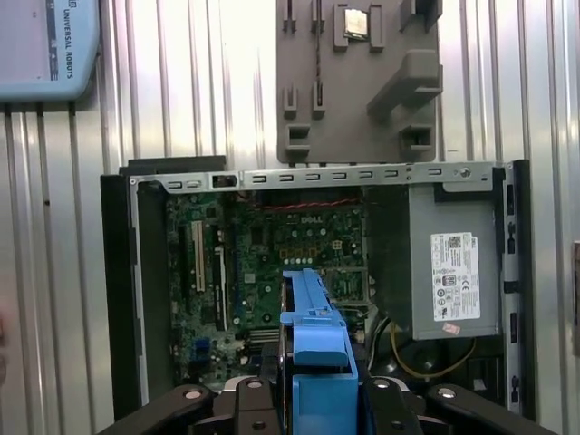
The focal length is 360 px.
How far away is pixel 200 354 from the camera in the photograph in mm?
446

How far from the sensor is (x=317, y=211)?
45.3 cm

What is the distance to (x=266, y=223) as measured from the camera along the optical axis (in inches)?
17.76

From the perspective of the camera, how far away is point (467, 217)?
1.041ft

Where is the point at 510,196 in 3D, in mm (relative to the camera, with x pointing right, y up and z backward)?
(193, 23, -309)

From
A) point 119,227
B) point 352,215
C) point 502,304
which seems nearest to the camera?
point 119,227

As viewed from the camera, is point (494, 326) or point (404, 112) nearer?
point (494, 326)

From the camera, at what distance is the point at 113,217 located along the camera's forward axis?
11.36 inches

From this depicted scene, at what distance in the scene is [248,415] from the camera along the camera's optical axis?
0.094 m

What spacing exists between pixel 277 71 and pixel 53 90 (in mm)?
271

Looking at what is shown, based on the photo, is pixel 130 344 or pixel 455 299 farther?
pixel 455 299

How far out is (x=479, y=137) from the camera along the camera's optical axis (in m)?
0.478

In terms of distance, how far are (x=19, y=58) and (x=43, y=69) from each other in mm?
32

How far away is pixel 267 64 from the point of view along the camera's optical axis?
0.465 metres

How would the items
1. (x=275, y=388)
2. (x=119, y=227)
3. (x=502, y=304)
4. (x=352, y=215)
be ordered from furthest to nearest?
(x=352, y=215)
(x=502, y=304)
(x=119, y=227)
(x=275, y=388)

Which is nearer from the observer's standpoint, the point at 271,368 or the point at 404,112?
the point at 271,368

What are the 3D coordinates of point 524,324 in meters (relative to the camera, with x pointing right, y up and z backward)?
(0.204, -0.088, -0.308)

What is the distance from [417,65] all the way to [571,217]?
34.0cm

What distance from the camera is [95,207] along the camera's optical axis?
0.461 metres

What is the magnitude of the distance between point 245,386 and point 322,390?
0.027 metres

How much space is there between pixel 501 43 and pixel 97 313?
644 mm

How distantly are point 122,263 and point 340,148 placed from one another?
296mm

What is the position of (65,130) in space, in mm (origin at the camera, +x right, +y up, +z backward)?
(-287, 120, -457)
